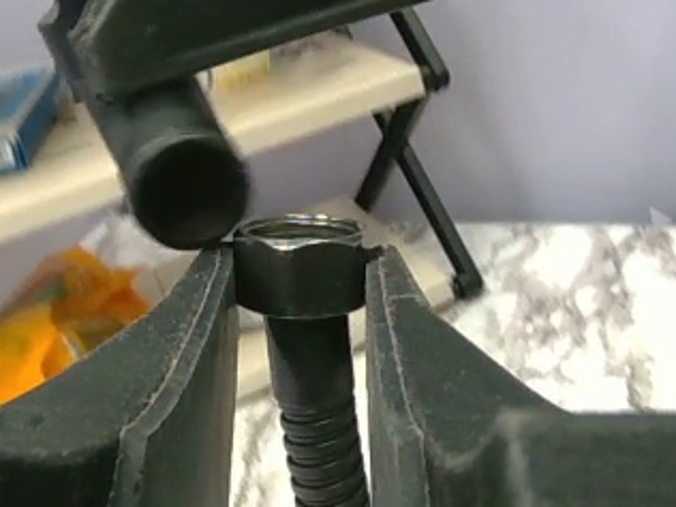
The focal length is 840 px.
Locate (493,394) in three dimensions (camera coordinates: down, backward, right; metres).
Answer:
(0.014, -0.087, 0.016)

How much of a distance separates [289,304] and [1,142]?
55.8cm

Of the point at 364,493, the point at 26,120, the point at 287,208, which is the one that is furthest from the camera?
the point at 287,208

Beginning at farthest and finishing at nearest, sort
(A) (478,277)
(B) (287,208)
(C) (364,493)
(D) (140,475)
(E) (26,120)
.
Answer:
(B) (287,208) → (A) (478,277) → (E) (26,120) → (C) (364,493) → (D) (140,475)

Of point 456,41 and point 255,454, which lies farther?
point 456,41

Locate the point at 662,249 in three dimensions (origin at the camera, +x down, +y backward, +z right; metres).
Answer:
(-0.005, -0.782, 0.302)

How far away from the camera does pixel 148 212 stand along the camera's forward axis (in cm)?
12.9

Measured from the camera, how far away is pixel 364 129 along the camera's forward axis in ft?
2.96

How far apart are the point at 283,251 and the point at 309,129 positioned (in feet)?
1.68

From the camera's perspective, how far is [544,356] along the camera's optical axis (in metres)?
0.69

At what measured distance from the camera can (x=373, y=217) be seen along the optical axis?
90.4 centimetres

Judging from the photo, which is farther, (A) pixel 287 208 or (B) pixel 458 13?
(A) pixel 287 208

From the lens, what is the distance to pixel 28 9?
0.95m

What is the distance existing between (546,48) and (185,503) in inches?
31.39

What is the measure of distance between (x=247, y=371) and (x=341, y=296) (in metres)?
0.59

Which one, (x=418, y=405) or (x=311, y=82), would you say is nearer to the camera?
(x=418, y=405)

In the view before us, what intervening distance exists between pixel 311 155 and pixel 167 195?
2.707 ft

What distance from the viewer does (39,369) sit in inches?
26.43

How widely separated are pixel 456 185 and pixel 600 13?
0.25 metres

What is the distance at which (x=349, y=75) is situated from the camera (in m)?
0.68

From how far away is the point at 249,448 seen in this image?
673 mm

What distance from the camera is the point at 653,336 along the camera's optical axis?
686mm

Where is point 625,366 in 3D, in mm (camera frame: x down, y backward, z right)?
(87, -664, 224)
